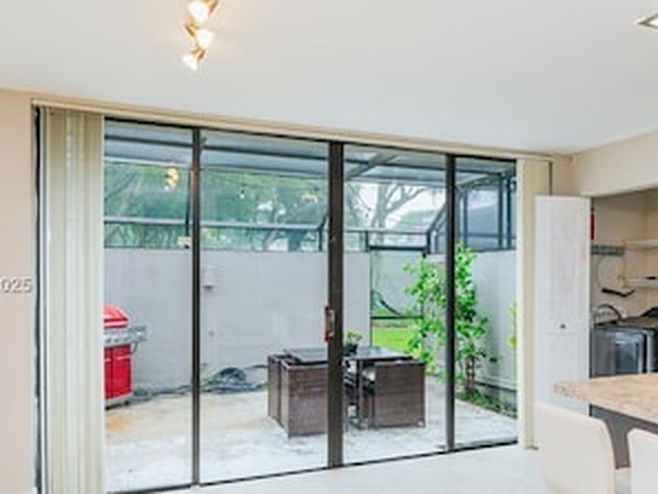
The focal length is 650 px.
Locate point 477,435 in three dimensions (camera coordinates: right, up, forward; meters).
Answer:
(1.23, -1.55, 5.17)

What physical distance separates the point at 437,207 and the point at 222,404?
7.02ft

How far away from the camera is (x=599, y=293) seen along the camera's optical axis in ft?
16.7

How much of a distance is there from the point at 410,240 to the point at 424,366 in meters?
1.00

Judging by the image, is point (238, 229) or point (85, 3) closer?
point (85, 3)

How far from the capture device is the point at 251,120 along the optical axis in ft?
14.8

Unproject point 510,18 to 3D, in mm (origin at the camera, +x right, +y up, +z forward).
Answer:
(746, 925, 2622)

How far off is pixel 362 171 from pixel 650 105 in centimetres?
206

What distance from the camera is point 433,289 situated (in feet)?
16.7

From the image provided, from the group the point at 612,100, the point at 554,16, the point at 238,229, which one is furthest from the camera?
the point at 238,229

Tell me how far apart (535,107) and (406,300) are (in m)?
1.84

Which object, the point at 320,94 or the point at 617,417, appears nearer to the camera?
the point at 617,417

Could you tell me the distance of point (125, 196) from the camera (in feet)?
14.8

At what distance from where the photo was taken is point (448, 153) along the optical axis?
500 cm

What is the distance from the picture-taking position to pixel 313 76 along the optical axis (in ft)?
11.6

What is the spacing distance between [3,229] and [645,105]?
3.77 m

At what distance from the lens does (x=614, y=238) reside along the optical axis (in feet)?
16.9

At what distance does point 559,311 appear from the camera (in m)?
4.79

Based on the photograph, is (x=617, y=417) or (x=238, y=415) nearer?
(x=617, y=417)

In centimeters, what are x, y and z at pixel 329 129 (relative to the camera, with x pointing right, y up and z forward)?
(3, 80, 463)

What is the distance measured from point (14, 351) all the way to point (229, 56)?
2.11 meters

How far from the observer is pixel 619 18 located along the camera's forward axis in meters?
2.54

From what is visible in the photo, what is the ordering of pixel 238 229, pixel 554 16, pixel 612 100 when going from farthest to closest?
pixel 238 229
pixel 612 100
pixel 554 16
